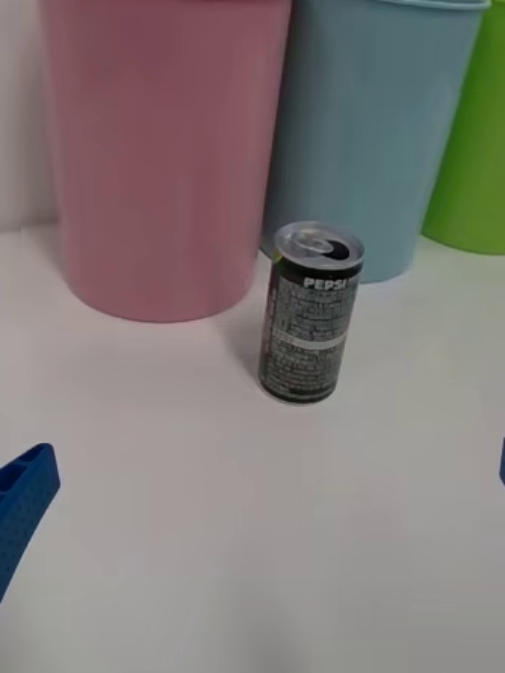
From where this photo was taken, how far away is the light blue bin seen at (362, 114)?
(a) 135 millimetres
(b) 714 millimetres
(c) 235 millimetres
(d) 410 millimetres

(d) 410 millimetres

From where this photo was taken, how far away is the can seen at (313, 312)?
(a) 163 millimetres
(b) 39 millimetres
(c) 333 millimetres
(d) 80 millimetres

(c) 333 millimetres

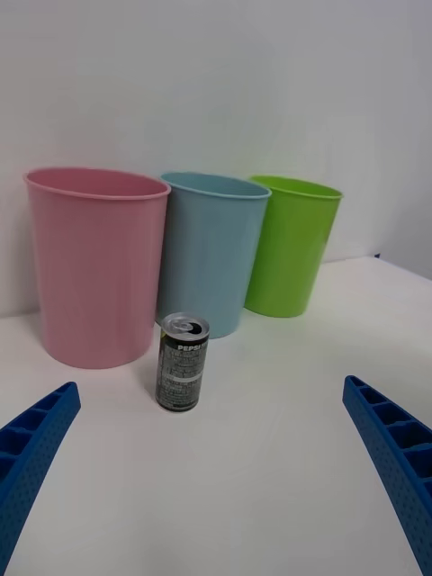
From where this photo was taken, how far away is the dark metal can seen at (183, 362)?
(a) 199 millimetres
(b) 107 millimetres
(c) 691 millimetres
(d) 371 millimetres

(d) 371 millimetres

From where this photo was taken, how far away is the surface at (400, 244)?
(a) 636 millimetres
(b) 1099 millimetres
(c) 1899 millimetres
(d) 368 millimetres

(b) 1099 millimetres

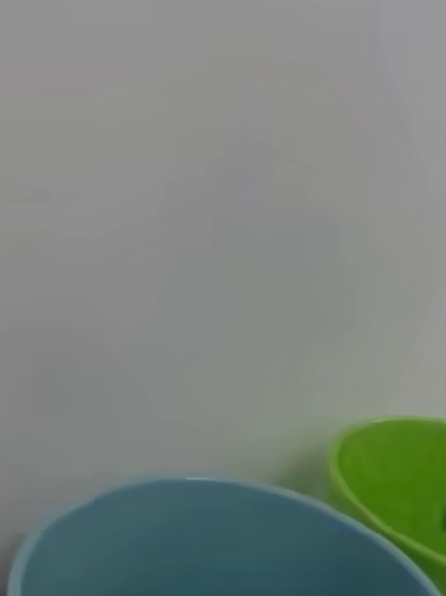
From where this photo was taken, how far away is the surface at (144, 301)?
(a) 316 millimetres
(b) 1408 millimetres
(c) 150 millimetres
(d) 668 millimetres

(a) 316 millimetres

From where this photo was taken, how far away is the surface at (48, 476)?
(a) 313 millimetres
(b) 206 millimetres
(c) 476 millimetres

(a) 313 millimetres

